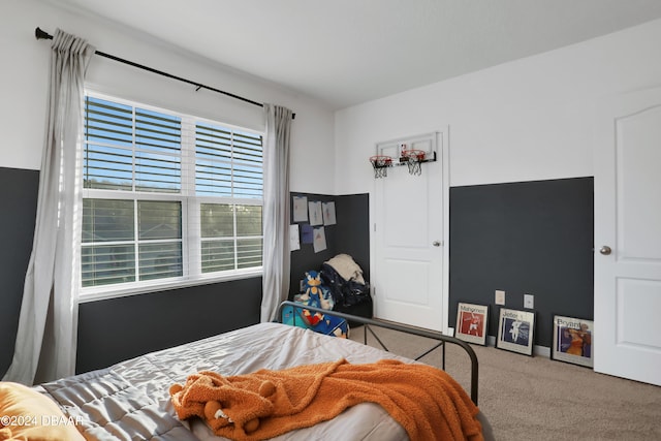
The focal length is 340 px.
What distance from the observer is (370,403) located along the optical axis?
1149mm

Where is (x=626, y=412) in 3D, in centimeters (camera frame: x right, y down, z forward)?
(180, 117, 208)

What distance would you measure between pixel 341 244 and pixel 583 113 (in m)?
2.78

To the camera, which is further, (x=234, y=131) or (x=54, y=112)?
(x=234, y=131)

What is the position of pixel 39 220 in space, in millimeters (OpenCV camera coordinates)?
(-1833, 0, 2150)

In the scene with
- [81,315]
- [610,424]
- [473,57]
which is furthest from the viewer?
[473,57]

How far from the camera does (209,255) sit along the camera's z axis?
3.16 m

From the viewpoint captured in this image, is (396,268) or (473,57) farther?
(396,268)

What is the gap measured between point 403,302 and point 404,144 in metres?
1.80

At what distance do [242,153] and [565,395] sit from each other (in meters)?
3.28

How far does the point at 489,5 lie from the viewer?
233 cm

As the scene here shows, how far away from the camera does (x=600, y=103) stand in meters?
2.63

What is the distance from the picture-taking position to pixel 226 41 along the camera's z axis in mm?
2752

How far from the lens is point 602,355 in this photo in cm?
260

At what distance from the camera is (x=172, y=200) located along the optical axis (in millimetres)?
2902

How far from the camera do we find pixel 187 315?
2.94 metres

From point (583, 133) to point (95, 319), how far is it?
4.04m

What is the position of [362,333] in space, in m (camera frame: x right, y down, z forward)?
(0.34, 1.21, 3.66)

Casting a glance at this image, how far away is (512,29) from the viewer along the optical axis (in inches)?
103

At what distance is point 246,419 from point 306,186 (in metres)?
3.15

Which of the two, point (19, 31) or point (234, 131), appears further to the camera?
point (234, 131)

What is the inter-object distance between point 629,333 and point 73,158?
4.11 meters

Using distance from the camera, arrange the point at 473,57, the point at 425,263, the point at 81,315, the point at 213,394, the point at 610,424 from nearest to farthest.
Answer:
the point at 213,394 → the point at 610,424 → the point at 81,315 → the point at 473,57 → the point at 425,263
